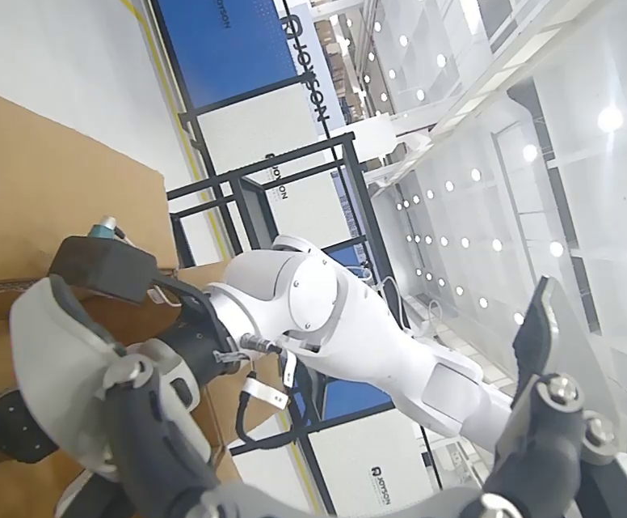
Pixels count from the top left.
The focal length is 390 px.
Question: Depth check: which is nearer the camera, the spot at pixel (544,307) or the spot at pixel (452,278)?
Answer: The spot at pixel (544,307).

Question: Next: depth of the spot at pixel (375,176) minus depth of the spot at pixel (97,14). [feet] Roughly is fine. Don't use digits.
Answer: Fourteen feet.

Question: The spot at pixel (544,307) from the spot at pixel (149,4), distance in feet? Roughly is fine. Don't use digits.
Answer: Thirteen feet.

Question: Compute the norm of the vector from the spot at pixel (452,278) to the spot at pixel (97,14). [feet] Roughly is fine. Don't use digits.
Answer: Twenty feet.

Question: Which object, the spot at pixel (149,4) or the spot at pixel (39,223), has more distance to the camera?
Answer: The spot at pixel (149,4).

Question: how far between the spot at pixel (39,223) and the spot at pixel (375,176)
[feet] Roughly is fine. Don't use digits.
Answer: Twenty-two feet.

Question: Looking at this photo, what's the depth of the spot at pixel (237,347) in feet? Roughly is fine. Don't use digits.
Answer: One foot.

